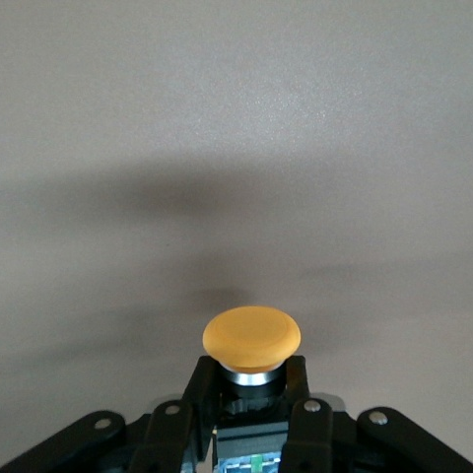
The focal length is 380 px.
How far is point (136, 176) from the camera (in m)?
0.20
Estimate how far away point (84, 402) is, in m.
0.22
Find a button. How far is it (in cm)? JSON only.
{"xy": [250, 339], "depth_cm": 15.0}
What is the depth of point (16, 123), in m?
0.19
